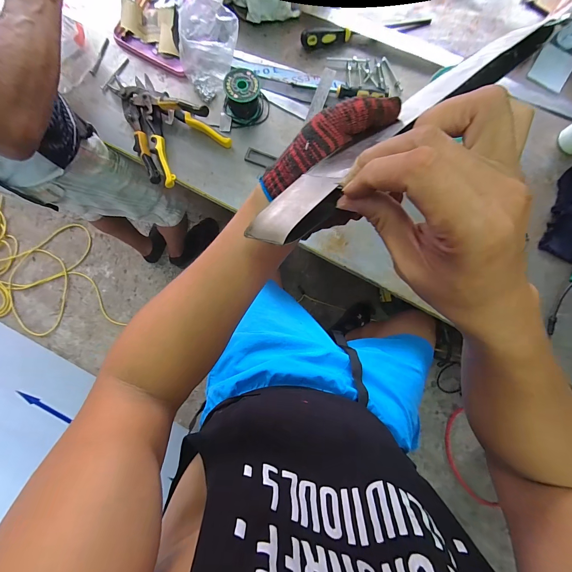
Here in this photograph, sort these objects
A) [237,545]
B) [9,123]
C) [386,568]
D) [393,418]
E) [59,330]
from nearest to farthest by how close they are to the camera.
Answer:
[237,545] → [386,568] → [9,123] → [393,418] → [59,330]

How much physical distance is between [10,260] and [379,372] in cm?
160.0

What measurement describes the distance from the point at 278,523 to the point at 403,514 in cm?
10.5

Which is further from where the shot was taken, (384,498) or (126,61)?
(126,61)

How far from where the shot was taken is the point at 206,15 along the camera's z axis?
62.9cm

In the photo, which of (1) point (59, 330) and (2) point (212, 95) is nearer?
(2) point (212, 95)

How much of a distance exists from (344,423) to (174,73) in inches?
29.29

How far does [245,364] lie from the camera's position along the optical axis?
48.7cm

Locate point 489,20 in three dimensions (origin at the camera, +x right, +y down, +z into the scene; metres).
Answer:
(0.462, -0.602, 0.671)

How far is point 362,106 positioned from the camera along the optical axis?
0.231m

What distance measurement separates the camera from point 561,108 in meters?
0.626

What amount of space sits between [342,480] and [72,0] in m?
1.014

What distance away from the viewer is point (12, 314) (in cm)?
127.9

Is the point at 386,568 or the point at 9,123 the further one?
the point at 9,123

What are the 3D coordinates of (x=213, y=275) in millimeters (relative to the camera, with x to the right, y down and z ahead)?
(-65, -9, 265)

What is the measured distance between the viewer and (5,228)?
133.5 cm

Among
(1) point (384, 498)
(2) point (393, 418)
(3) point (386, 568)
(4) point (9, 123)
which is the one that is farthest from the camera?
(2) point (393, 418)

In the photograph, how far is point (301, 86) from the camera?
0.633 meters

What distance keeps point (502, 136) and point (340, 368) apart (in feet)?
1.309

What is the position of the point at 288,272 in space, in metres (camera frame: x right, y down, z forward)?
(0.012, -0.057, 1.278)

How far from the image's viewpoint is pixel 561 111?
626 millimetres

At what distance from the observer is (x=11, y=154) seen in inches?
13.04

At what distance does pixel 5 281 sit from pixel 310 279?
4.400ft
